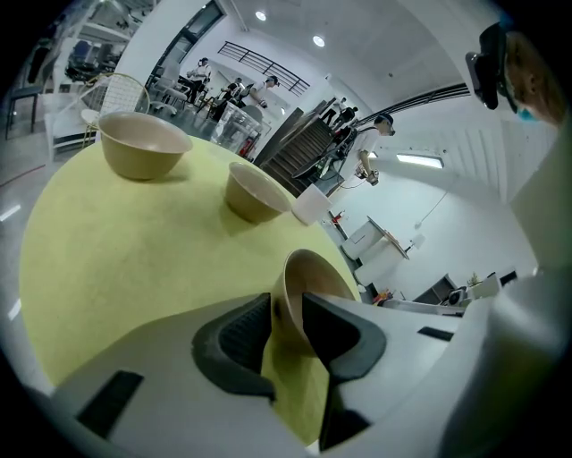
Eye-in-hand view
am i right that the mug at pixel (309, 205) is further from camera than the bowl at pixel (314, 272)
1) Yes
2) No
1
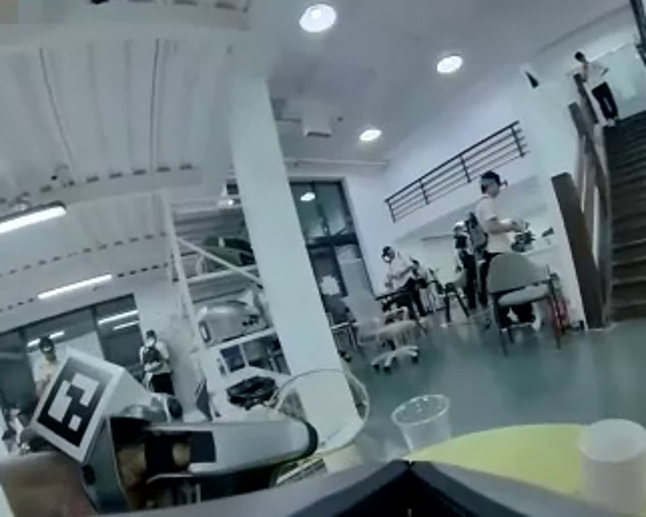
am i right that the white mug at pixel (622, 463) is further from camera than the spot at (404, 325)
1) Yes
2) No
2
